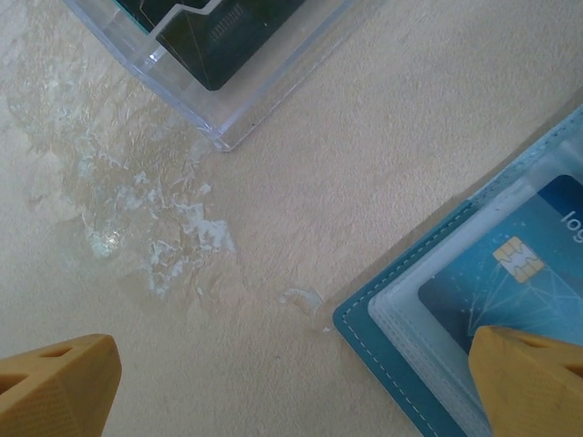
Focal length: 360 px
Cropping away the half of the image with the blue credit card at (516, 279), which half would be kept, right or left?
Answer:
Left.
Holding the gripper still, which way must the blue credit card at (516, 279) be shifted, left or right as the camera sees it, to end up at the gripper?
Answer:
Left.
